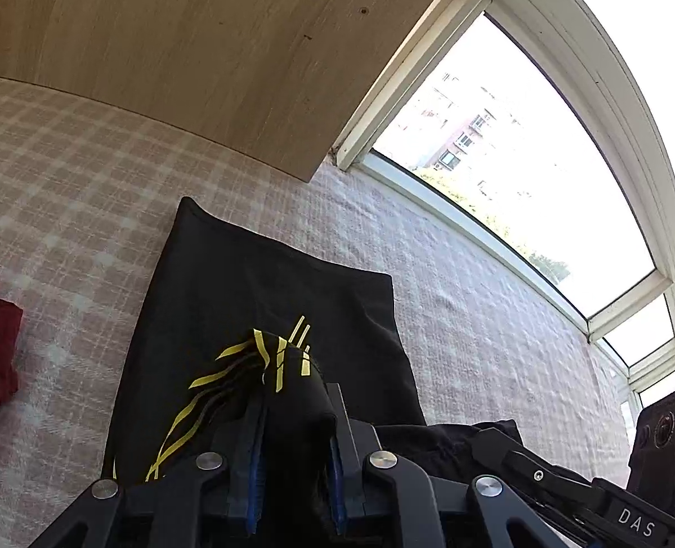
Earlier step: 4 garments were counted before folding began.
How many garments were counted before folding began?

4 garments were counted before folding began.

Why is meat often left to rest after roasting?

Resting helps the meat keep its juices when it is cut.

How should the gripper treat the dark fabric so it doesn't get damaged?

Grip it gently and avoid tugging.

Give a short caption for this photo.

Gripper holding black cloth near a window

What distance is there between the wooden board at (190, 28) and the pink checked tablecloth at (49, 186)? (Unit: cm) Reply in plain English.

About 20.5 cm apart.

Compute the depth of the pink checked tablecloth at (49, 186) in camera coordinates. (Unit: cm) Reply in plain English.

Estimated at 19.9 cm.

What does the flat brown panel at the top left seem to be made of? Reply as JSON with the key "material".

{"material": "wood"}

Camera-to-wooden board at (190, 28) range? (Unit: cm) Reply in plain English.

About 26.1 cm.

